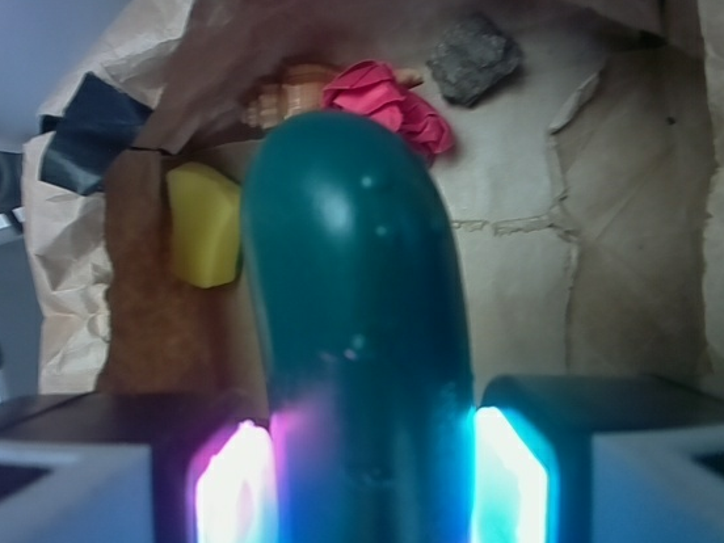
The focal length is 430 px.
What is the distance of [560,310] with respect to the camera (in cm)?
18.7

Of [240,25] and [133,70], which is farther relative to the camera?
[240,25]

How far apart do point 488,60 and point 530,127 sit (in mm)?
35

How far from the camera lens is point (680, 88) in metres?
0.163

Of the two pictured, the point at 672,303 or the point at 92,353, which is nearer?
the point at 92,353

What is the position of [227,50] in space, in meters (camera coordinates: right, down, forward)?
(-0.056, -0.092, 0.175)

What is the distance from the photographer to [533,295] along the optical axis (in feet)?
0.622

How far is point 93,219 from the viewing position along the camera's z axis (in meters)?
0.143

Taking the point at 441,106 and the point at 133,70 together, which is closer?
the point at 133,70

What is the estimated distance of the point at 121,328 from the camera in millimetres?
210

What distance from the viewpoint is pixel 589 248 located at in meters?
0.181

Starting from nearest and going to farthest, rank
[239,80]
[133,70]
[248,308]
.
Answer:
[133,70]
[239,80]
[248,308]

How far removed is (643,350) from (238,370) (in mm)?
198

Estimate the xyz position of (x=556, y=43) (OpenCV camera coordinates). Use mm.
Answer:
(81, -94, 174)

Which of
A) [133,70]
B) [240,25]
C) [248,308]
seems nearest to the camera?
[133,70]

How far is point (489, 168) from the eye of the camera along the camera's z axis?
189 millimetres

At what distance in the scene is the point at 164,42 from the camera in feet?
0.425

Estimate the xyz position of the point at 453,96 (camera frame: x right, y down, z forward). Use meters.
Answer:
(0.039, -0.074, 0.181)

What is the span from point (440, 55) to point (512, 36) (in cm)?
3.4

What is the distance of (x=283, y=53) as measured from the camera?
0.190 m

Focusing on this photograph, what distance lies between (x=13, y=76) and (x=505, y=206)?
1.039ft

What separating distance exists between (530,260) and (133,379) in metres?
0.195

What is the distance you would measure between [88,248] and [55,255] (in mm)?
11
